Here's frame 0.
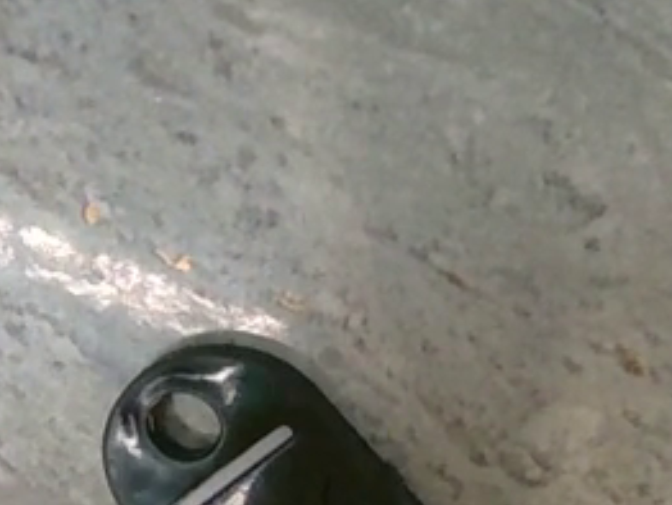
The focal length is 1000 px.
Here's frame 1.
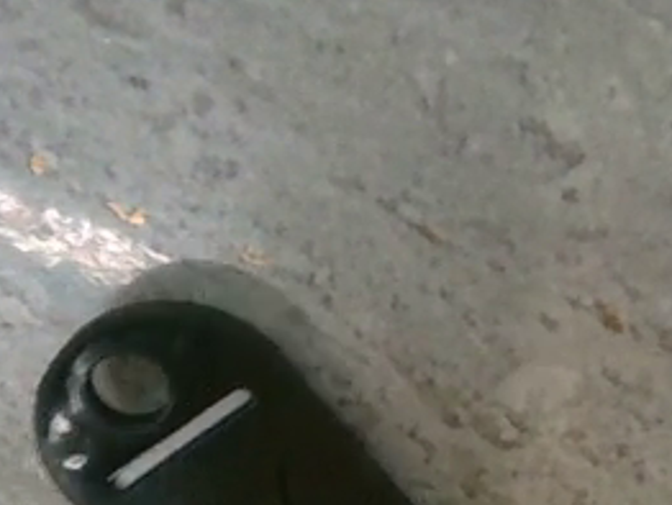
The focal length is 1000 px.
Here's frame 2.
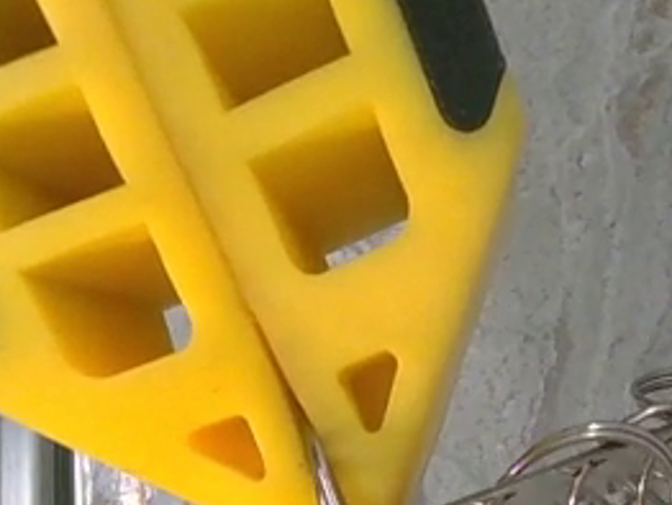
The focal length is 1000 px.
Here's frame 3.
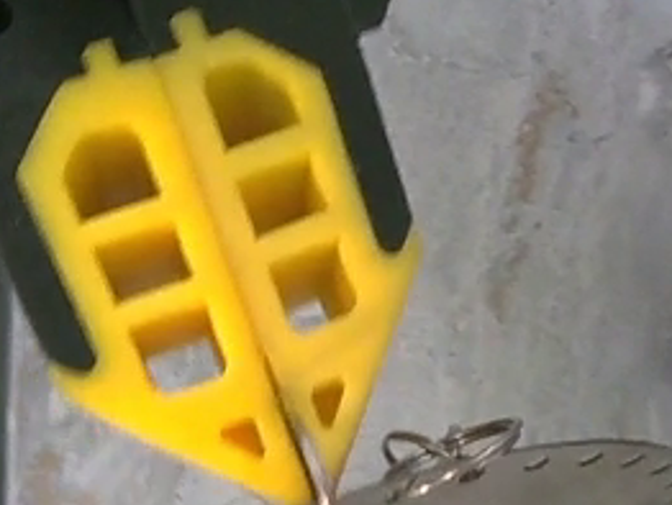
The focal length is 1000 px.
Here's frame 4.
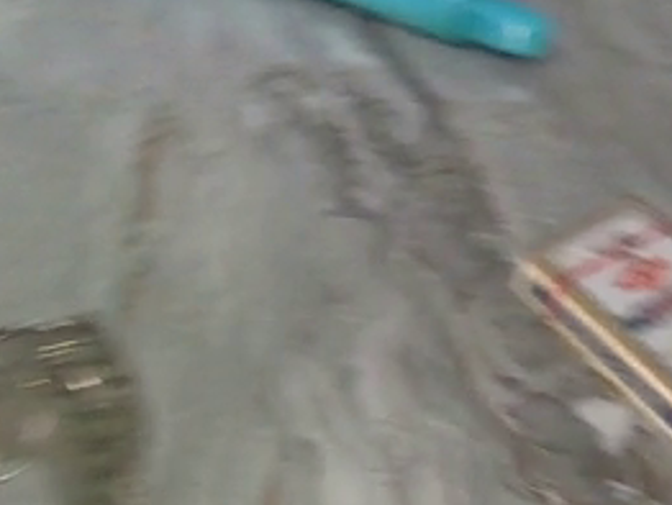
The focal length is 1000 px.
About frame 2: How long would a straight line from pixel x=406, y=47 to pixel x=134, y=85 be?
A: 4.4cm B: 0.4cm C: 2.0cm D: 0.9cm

C

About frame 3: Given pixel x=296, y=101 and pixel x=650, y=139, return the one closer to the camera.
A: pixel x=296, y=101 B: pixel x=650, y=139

A

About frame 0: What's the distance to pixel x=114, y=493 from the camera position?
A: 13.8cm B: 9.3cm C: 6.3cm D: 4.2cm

B

